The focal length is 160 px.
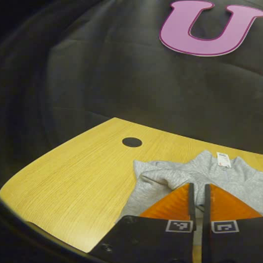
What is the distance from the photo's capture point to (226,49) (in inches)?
13.52

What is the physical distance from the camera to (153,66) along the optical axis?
0.468 m

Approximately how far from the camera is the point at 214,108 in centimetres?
45.0

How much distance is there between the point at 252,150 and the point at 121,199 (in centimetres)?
50.2

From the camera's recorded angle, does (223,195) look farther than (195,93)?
No

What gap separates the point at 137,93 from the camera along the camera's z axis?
533 mm

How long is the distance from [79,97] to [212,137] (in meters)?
0.549

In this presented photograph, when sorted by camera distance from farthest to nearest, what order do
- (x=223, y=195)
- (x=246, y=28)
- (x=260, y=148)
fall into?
1. (x=260, y=148)
2. (x=246, y=28)
3. (x=223, y=195)

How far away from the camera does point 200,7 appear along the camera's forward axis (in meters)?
0.310

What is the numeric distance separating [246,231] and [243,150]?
0.553 metres

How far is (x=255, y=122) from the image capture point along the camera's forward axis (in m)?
0.404

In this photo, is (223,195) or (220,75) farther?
(220,75)

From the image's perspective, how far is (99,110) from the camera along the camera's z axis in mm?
628

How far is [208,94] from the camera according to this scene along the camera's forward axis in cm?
43.9

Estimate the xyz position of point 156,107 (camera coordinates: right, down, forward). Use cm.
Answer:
(8.4, -9.3, 52.9)

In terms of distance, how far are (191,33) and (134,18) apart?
0.215 m

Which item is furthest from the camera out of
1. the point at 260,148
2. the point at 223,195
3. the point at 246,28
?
the point at 260,148

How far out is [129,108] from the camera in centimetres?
57.4

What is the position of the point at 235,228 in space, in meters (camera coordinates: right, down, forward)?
(0.045, 0.059, 0.053)

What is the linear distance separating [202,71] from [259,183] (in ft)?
1.345

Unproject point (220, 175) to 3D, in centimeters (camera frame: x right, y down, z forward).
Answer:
(20.9, 12.9, 33.2)

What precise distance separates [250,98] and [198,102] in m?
0.172
